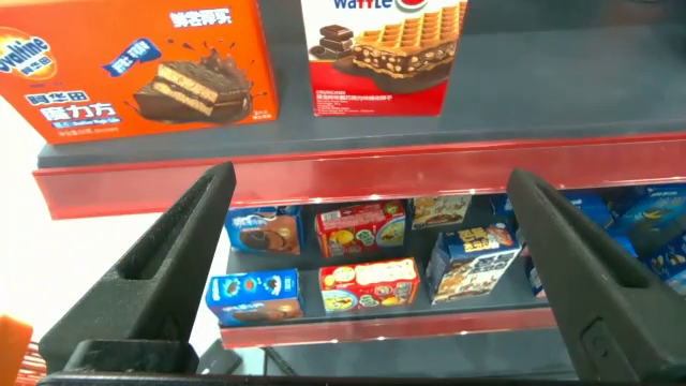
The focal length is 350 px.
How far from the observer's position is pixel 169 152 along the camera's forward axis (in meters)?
0.25

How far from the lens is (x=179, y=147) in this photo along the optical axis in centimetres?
25.4

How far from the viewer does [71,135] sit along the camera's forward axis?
257mm

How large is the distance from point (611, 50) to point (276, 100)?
303 millimetres

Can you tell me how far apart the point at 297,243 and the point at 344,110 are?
15.68 inches

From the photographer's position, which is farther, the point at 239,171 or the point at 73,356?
the point at 239,171

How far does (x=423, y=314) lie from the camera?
573 millimetres

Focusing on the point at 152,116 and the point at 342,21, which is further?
the point at 152,116

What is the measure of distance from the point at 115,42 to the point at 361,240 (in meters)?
0.47

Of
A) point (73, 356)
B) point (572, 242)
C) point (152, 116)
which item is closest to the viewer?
point (73, 356)

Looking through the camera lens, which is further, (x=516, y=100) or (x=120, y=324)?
(x=516, y=100)

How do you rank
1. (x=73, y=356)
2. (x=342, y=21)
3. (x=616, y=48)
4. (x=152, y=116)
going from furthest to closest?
(x=616, y=48) > (x=152, y=116) > (x=342, y=21) > (x=73, y=356)

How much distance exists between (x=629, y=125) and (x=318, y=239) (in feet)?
1.47

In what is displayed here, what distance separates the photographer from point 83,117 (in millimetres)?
246

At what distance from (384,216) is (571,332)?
486mm

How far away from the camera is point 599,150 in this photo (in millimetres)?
256

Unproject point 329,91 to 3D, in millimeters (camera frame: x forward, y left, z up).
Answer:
(252, 10, 75)

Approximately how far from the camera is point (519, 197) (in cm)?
11.6

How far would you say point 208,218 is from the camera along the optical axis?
0.335ft

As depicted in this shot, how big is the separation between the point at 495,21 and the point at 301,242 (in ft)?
1.47

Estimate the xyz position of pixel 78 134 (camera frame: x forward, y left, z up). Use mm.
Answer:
(257, 195, 45)

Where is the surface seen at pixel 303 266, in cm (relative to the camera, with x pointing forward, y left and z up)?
(63.2, 7.1, -12.6)

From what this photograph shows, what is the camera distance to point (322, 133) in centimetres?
25.7
